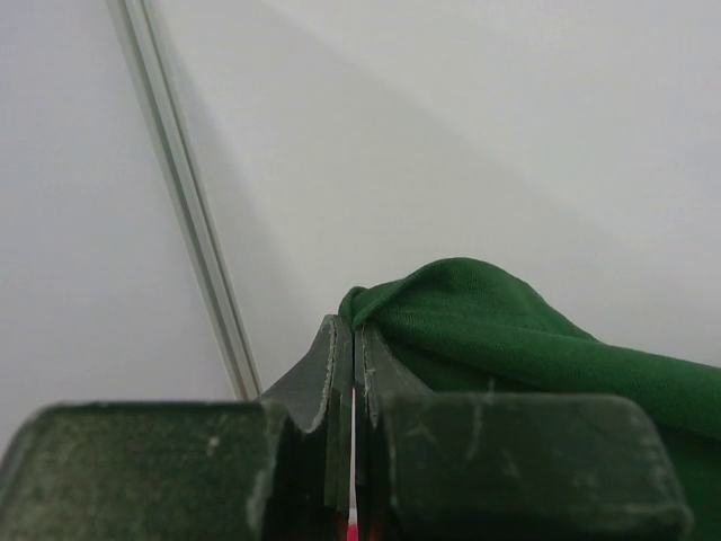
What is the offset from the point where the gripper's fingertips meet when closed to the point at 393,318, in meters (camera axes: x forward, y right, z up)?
(0.001, 0.014, 0.003)

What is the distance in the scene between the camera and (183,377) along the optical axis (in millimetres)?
527

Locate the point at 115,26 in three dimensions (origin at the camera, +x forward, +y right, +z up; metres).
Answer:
(0.444, -0.250, 0.250)

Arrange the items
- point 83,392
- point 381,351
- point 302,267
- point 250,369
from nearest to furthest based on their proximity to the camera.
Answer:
1. point 381,351
2. point 83,392
3. point 302,267
4. point 250,369

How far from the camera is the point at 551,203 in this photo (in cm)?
47.9

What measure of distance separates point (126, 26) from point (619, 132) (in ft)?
1.667

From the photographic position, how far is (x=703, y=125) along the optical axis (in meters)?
0.423

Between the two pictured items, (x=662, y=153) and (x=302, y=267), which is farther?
(x=302, y=267)

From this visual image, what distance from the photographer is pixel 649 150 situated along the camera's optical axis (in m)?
0.440

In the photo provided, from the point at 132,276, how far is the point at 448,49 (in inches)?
15.73

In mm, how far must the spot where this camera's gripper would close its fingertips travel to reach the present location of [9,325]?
354

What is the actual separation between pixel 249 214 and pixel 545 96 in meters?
0.354

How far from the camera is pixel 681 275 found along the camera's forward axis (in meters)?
0.489

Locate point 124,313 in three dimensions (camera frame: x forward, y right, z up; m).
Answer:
(0.456, -0.246, -0.043)

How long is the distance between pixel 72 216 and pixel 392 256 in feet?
1.098

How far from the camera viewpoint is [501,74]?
1.417 feet

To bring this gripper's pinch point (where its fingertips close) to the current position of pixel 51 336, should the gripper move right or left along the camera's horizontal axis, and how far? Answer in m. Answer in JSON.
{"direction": "left", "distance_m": 0.271}

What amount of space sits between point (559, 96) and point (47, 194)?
0.486 metres

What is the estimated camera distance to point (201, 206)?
537 millimetres

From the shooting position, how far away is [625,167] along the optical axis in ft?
1.478

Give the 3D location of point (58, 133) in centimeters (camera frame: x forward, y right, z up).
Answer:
(39.6, -27.5, 12.6)

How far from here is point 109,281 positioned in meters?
0.442

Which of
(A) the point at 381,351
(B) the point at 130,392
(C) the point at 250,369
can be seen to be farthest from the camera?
(C) the point at 250,369

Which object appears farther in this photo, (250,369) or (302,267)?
(250,369)

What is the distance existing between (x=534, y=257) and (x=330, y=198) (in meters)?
0.246

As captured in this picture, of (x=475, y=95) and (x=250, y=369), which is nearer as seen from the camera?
(x=475, y=95)

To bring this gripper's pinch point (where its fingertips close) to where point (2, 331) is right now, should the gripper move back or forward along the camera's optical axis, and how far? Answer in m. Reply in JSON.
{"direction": "forward", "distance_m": 0.205}
